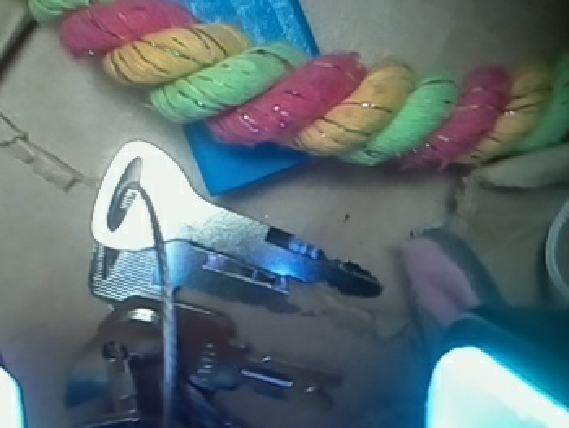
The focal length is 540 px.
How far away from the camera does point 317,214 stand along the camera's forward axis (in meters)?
0.118

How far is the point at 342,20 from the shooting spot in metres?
0.112

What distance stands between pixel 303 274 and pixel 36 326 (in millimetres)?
61

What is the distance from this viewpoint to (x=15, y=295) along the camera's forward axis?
11.5 centimetres

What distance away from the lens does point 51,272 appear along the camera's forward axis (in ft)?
0.377

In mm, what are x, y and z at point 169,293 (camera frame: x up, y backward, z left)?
(-18, -117, 25)

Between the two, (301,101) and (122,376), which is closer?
(301,101)

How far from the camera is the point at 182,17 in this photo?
0.269 feet

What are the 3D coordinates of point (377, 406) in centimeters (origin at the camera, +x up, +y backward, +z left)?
(-4.1, -12.2, -2.0)

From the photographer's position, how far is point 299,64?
0.283 feet

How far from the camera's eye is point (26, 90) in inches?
4.36

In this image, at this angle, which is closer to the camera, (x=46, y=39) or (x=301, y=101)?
(x=301, y=101)

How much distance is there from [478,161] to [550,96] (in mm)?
16

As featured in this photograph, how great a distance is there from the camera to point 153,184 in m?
0.115

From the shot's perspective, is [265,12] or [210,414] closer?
[265,12]

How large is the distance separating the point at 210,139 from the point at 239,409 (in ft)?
0.199

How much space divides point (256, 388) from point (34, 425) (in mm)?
52

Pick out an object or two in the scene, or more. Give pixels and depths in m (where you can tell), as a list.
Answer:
- striped rope (187, 56)
- silver keys (187, 266): 0.117 m
